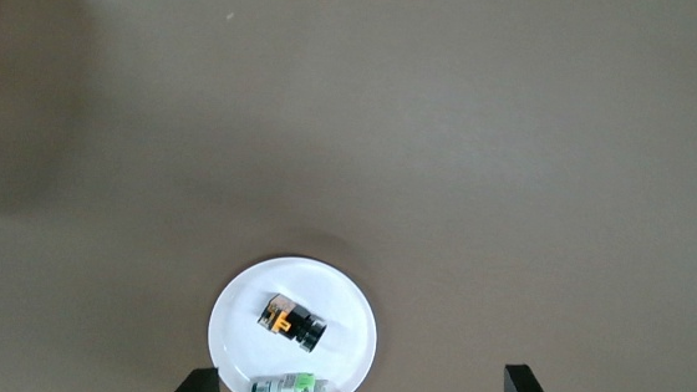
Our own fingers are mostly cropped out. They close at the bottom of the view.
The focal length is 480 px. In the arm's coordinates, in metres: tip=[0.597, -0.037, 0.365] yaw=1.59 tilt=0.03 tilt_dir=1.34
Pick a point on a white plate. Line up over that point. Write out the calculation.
White plate: at (248, 352)
Spot straight below the gripper: (369, 212)
Gap right in the image ≈ -0.141 m
Gap up in the image ≈ -0.158 m
Image right, in the arm's axes = (cos(yaw), sin(yaw)) = (cos(1.59), sin(1.59)) = (-0.019, 1.000)
Image up, in the arm's axes = (-sin(yaw), cos(yaw)) = (-1.000, -0.019)
Move = gap right × image right + gap up × image up = -0.141 × (-0.019, 1.000) + (-0.158) × (-1.000, -0.019) = (0.161, -0.138) m
New position = tip + move = (0.597, -0.037) + (0.161, -0.138) = (0.758, -0.175) m
Length of the move = √(0.161² + (-0.138)²) = 0.212 m
Already lined up (within 0.02 m)? 0.212 ≥ 0.02, so no
